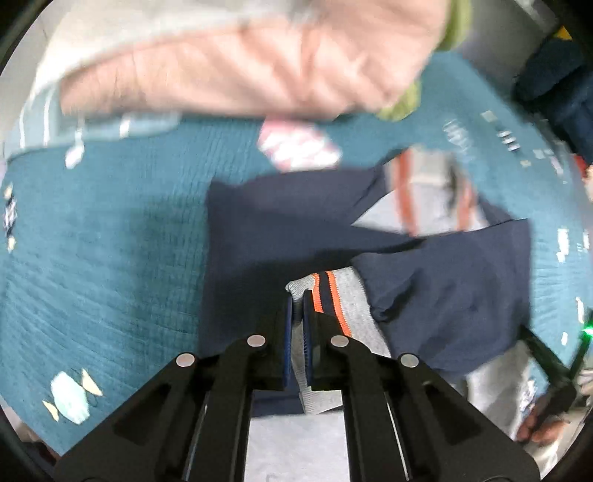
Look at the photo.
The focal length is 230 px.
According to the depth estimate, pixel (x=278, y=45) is 13.7 centimetres from the camera.
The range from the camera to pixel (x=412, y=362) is 6.1 centimetres.
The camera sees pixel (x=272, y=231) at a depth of 17.3 centimetres.
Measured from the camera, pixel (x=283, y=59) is 14.4 centimetres away.
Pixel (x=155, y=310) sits 16.1 centimetres from the camera.
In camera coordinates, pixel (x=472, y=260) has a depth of 19.0 centimetres.
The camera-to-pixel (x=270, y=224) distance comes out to 17.6 centimetres.
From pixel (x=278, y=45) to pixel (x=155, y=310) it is 24.9 centimetres.
